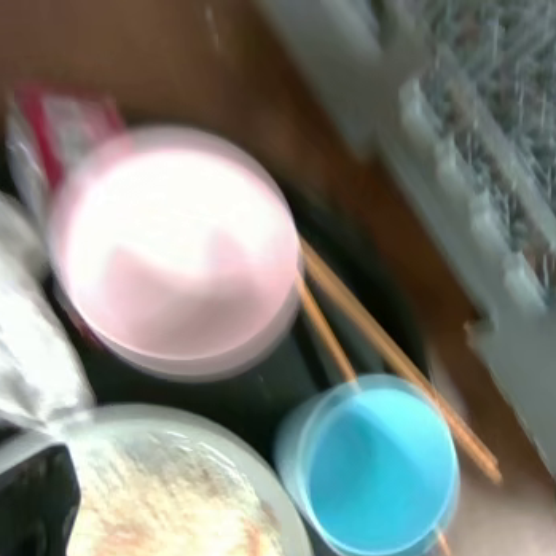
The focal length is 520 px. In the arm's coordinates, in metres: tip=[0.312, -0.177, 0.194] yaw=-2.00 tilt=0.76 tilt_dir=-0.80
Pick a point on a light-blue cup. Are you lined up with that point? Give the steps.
Light-blue cup: pixel (367, 469)
Going straight down, the gripper lands at: (197, 432)
Offset right in the image ≈ 0.084 m
Offset up in the image ≈ -0.017 m
Image right, in the arm's axes = (cos(yaw), sin(yaw)) = (cos(-2.00), sin(-2.00)) = (-0.416, -0.909)
Image up, in the arm's axes = (-sin(yaw), cos(yaw)) = (0.909, -0.416)
Move = offset right * image right + offset up * image up = 0.084 * (-0.416, -0.909) + (-0.017) * (0.909, -0.416) = (-0.050, -0.069) m
Goal = tip + move = (0.312, -0.177) + (-0.050, -0.069) = (0.262, -0.246) m
Distance to move = sqrt((-0.050)^2 + (-0.069)^2) = 0.085 m
Lined up (within 0.02 m)? 0.085 >= 0.02, so no
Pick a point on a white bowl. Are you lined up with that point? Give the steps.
White bowl: pixel (176, 247)
Going straight down, the gripper lands at: (197, 432)
Offset right in the image ≈ -0.018 m
Offset up in the image ≈ 0.105 m
Image right, in the arm's axes = (cos(yaw), sin(yaw)) = (cos(-2.00), sin(-2.00)) = (-0.416, -0.909)
Image up, in the arm's axes = (-sin(yaw), cos(yaw)) = (0.909, -0.416)
Move = offset right * image right + offset up * image up = -0.018 * (-0.416, -0.909) + 0.105 * (0.909, -0.416) = (0.103, -0.027) m
Goal = tip + move = (0.312, -0.177) + (0.103, -0.027) = (0.415, -0.204) m
Distance to move = sqrt(0.103^2 + (-0.027)^2) = 0.106 m
Lined up (within 0.02 m)? 0.106 >= 0.02, so no
